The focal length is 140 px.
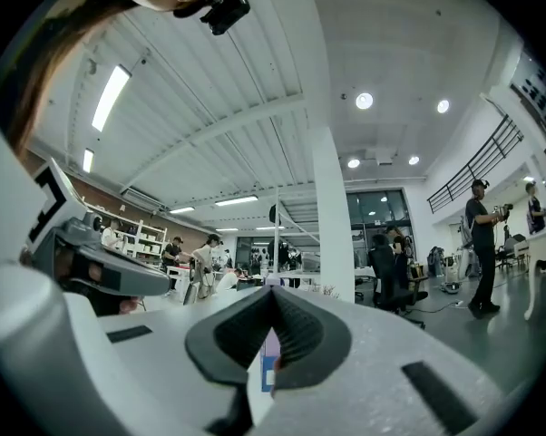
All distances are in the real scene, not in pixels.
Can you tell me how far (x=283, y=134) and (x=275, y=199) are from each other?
220.7 centimetres

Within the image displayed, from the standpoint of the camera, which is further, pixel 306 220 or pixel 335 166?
pixel 306 220

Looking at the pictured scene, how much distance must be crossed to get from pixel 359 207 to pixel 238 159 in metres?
6.227

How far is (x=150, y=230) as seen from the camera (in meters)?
4.102

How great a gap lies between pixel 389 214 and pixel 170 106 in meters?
8.238

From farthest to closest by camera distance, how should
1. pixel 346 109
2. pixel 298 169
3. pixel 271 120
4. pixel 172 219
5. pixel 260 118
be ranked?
pixel 172 219, pixel 346 109, pixel 298 169, pixel 271 120, pixel 260 118

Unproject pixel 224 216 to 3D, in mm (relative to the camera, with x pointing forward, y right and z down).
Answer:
(5371, -1974, -75)

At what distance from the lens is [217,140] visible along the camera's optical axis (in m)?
1.981

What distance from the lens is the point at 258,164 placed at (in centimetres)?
256.0

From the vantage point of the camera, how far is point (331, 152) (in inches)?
49.97

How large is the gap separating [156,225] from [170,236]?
0.692 meters

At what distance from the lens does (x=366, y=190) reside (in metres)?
6.058

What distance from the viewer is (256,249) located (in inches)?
239.14

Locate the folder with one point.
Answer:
[270, 351]

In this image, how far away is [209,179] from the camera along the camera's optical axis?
305.0 centimetres

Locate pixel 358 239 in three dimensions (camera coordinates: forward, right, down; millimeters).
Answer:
(5696, 3969, 1009)

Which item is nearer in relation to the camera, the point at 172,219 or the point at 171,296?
the point at 171,296

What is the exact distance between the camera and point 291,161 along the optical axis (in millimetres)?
2436
